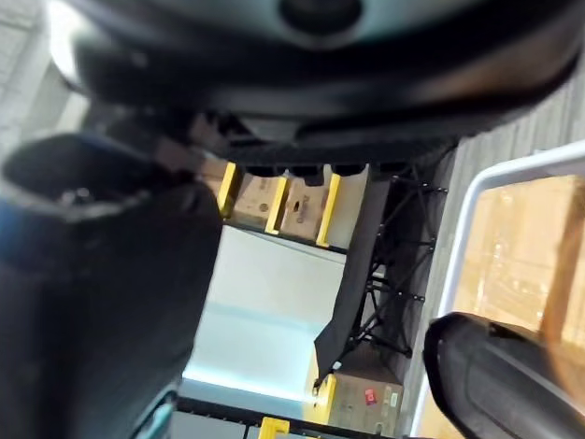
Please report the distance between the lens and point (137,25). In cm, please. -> 4 cm from the camera.
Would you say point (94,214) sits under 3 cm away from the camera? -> no
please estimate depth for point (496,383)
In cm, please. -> 6 cm.
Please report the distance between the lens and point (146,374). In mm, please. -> The depth is 63 mm.
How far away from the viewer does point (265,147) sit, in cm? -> 7 cm, roughly.
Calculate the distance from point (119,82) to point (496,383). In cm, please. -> About 9 cm.
